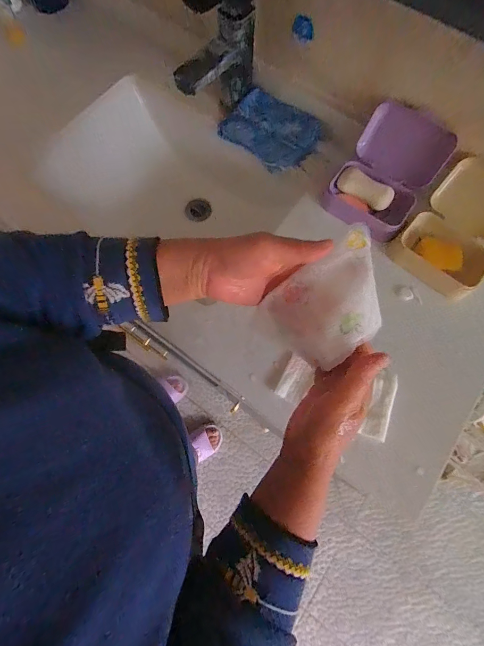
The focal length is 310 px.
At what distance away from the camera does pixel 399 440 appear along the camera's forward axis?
41.4cm

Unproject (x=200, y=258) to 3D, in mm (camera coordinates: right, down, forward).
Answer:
(-38, -59, 281)

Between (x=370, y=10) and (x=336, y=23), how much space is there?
0.163 ft

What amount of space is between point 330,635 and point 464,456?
2.457ft

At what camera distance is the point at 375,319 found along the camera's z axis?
28.6cm

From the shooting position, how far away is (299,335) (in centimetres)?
30.3

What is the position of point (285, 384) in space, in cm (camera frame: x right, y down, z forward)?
(6.1, 8.6, 42.7)

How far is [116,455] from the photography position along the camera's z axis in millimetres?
264

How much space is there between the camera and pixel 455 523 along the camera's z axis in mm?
1126

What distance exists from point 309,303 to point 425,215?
13.24 inches

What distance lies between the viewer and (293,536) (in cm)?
25.7

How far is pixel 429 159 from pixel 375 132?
0.094m

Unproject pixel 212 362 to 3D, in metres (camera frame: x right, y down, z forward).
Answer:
(-0.043, 0.056, 0.445)

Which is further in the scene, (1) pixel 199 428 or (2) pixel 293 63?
(1) pixel 199 428

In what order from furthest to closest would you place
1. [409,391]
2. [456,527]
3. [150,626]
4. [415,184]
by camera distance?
[456,527] > [415,184] > [409,391] > [150,626]

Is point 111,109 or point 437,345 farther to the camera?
point 111,109

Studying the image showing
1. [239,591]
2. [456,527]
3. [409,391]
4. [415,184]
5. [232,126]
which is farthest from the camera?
[456,527]

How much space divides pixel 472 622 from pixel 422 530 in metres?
0.291

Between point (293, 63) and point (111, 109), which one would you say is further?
point (111, 109)

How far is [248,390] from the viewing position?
43.3cm

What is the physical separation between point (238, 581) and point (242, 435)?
0.962 metres

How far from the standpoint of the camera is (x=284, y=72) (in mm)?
523

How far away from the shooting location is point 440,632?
1017 mm
